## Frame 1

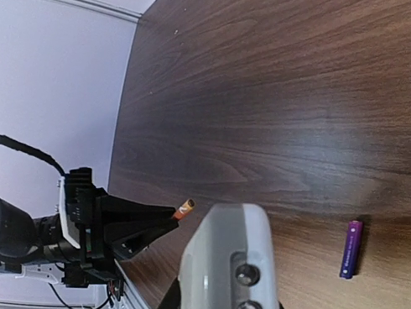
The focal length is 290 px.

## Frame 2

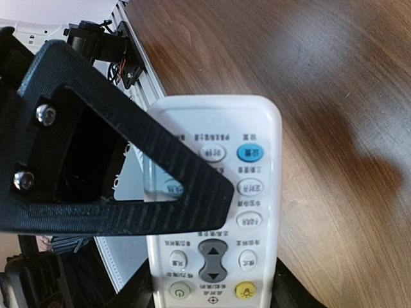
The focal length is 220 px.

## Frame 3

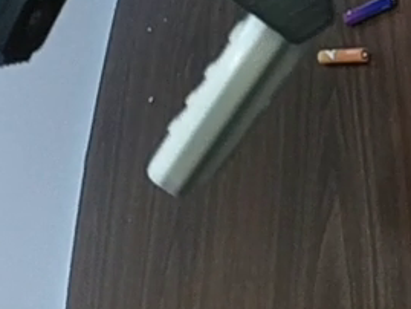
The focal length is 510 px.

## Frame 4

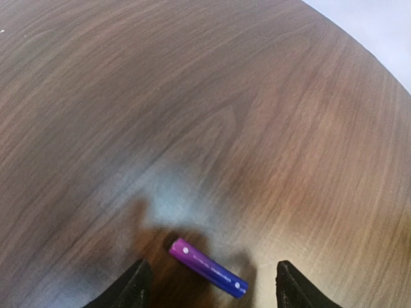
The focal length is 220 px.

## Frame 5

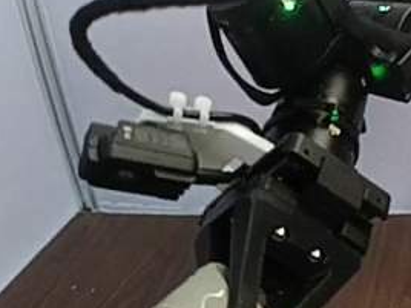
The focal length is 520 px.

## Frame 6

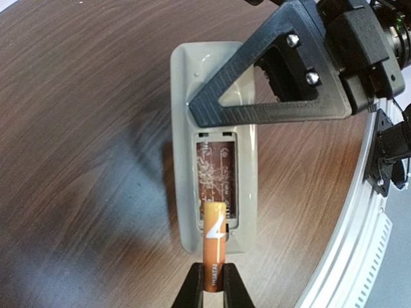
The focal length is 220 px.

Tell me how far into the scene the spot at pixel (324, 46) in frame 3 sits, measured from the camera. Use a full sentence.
The camera sees the spot at pixel (324, 46) in frame 3 at a depth of 0.388 meters.

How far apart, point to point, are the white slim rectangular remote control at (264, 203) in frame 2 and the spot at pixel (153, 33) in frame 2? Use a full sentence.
Going straight from the white slim rectangular remote control at (264, 203) in frame 2 to the spot at pixel (153, 33) in frame 2 covers 0.406 meters.

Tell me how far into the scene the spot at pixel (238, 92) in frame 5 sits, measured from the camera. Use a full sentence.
The depth of the spot at pixel (238, 92) in frame 5 is 0.837 meters.

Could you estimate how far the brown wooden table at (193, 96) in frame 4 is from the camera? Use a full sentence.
The camera is separated from the brown wooden table at (193, 96) in frame 4 by 0.137 meters.

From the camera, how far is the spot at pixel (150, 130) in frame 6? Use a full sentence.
The spot at pixel (150, 130) in frame 6 is at a depth of 0.226 meters.

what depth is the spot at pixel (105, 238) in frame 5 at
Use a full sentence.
The spot at pixel (105, 238) in frame 5 lies at roughly 0.880 meters from the camera.

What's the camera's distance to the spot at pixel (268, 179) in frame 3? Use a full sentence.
From where the picture was taken, the spot at pixel (268, 179) in frame 3 is about 0.402 meters away.

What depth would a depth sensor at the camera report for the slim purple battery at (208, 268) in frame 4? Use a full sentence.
The distance from the camera to the slim purple battery at (208, 268) in frame 4 is 0.095 meters.

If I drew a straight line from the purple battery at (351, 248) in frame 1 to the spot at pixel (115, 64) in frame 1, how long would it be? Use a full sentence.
A straight line from the purple battery at (351, 248) in frame 1 to the spot at pixel (115, 64) in frame 1 would be 0.868 meters long.

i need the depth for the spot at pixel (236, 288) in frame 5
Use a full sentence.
Seen from the camera, the spot at pixel (236, 288) in frame 5 lies at a depth of 0.220 meters.

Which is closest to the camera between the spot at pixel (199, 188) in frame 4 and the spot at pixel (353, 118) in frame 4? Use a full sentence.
Of the two, the spot at pixel (199, 188) in frame 4 and the spot at pixel (353, 118) in frame 4, the one nearest the camera is the spot at pixel (199, 188) in frame 4.

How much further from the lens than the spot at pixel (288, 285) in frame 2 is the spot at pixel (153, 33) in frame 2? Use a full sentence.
Along the optical axis, the spot at pixel (153, 33) in frame 2 lies beyond the spot at pixel (288, 285) in frame 2 by 0.303 meters.

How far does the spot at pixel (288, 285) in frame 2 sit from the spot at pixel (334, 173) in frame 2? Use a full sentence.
The spot at pixel (334, 173) in frame 2 and the spot at pixel (288, 285) in frame 2 are 0.156 meters apart.

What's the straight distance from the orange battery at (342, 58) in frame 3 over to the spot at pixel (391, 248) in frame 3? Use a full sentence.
The Euclidean distance from the orange battery at (342, 58) in frame 3 to the spot at pixel (391, 248) in frame 3 measures 0.142 meters.

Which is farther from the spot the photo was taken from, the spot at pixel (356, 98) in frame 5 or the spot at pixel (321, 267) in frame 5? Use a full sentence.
Out of the spot at pixel (356, 98) in frame 5 and the spot at pixel (321, 267) in frame 5, the one further from the camera is the spot at pixel (356, 98) in frame 5.

